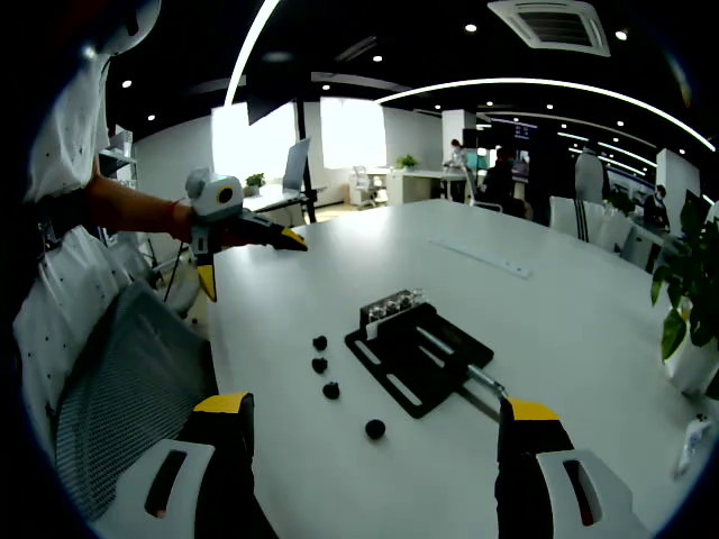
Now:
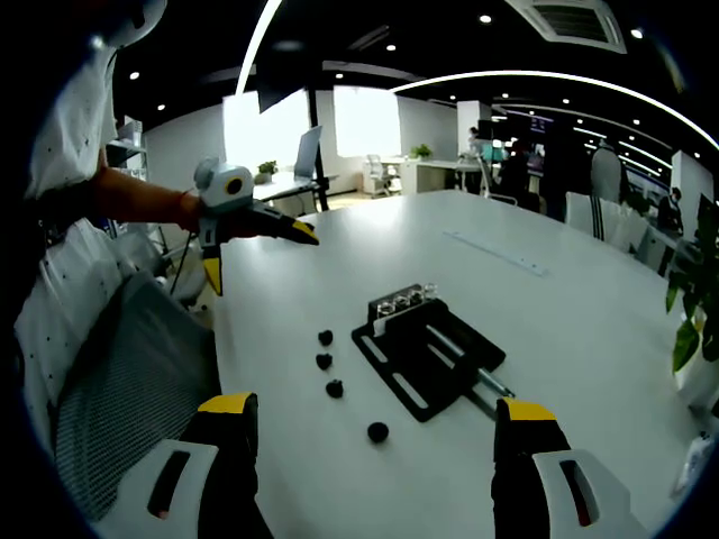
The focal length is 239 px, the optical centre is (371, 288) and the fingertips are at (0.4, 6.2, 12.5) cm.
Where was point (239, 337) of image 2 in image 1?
[234, 343]
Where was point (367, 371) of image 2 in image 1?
[362, 372]
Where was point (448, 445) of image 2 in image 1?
[444, 440]
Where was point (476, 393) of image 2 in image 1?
[467, 389]
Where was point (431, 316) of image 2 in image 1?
[421, 318]
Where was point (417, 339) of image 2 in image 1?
[408, 341]
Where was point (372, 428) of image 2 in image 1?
[369, 426]
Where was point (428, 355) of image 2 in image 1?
[420, 355]
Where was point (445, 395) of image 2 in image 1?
[438, 393]
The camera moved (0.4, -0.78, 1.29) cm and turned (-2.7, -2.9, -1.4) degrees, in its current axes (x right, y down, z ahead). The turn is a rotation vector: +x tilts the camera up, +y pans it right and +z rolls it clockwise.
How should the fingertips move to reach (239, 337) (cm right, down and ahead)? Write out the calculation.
Match in image 1: (234, 343)
Lens distortion: too large to triangulate
Depth by eye ≈ 30.8 cm
Right of the camera ≈ -19.3 cm
Down from the camera ≈ 7.2 cm
From the fingertips = (right, down, depth) − fingertips = (-19.3, 7.2, 30.8) − (0.4, 6.2, 12.5) = (-19.7, 1.0, 18.3) cm
Between the fingers? no
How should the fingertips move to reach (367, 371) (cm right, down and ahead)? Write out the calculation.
Match in image 1: (362, 372)
Lens distortion: too large to triangulate
Depth by eye ≈ 25.8 cm
Right of the camera ≈ -0.4 cm
Down from the camera ≈ 9.3 cm
From the fingertips = (right, down, depth) − fingertips = (-0.4, 9.3, 25.8) − (0.4, 6.2, 12.5) = (-0.8, 3.1, 13.3) cm
Between the fingers? no
